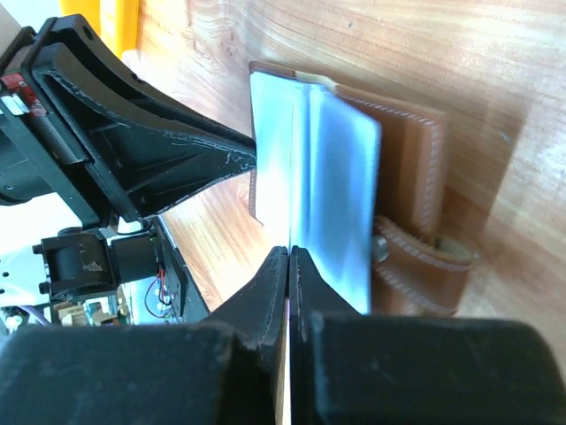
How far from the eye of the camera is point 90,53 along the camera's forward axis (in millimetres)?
189

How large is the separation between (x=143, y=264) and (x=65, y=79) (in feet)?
1.253

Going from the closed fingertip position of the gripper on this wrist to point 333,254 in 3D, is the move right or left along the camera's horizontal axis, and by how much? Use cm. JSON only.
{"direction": "right", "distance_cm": 2.5}

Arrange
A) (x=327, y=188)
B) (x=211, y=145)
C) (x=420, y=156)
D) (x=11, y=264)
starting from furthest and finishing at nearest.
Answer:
(x=11, y=264), (x=211, y=145), (x=327, y=188), (x=420, y=156)

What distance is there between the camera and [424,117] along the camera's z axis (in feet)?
0.399

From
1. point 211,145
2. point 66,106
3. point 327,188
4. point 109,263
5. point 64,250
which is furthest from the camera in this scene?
point 109,263

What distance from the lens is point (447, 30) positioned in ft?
0.403

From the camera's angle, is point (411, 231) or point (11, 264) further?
point (11, 264)

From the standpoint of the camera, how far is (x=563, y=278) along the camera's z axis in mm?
105

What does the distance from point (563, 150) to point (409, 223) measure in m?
0.050

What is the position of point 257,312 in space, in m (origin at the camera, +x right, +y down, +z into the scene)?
(-0.005, 0.022, 0.083)

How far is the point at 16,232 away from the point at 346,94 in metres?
0.792

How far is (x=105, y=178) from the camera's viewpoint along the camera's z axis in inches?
7.87

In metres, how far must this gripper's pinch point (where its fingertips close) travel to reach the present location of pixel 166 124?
0.101

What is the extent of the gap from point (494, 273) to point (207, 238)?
11.63 inches

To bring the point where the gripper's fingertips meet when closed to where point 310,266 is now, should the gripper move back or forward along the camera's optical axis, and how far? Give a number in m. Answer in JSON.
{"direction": "back", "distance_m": 0.032}

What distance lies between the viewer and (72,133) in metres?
0.178

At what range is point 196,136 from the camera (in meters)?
0.210

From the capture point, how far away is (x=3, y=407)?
0.099ft

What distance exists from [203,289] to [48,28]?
29.3cm

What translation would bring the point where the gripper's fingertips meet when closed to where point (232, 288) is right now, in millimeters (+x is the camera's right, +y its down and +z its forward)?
(-41, 50, 190)

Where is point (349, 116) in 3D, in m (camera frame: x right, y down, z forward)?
(0.024, -0.034, 0.133)

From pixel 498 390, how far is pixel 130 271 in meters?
0.525

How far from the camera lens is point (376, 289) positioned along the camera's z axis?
15.1 centimetres

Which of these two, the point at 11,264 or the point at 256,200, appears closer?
the point at 256,200

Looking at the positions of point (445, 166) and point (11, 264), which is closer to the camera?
point (445, 166)

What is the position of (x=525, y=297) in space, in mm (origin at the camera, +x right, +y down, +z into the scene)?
(75, 27, 116)
